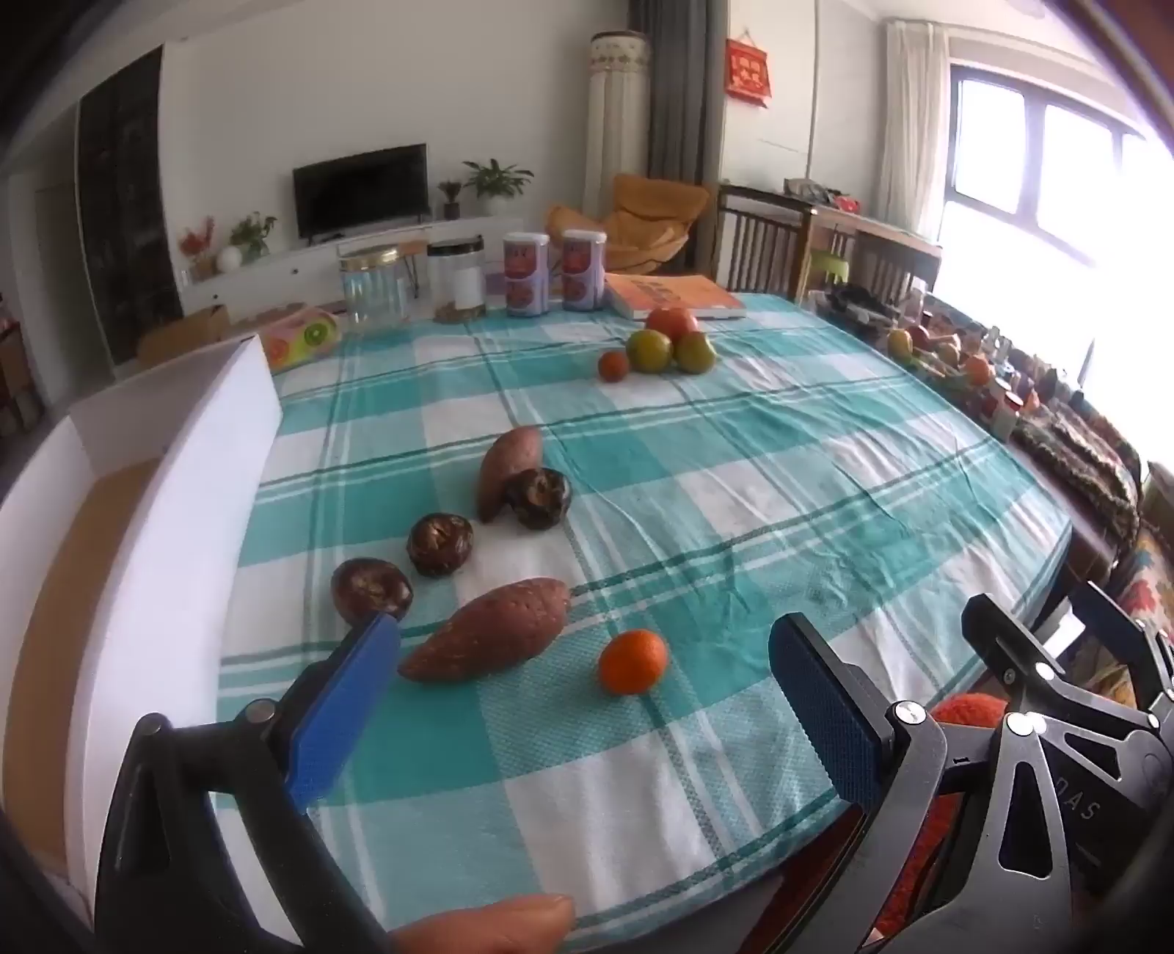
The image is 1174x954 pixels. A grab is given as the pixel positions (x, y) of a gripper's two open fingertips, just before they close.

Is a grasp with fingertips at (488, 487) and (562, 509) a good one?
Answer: No

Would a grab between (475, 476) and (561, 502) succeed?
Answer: No

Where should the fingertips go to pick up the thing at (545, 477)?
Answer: [[463, 495], [580, 484]]

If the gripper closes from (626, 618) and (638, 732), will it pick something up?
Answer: Yes

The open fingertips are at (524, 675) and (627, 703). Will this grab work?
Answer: No

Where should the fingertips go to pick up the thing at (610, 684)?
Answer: [[580, 658], [680, 682]]

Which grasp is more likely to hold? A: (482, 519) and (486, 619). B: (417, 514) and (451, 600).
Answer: B

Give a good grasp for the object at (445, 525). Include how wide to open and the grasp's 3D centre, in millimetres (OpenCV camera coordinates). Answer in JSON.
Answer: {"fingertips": [[395, 563], [491, 537]], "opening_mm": 65, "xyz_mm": [-87, 41, 275]}

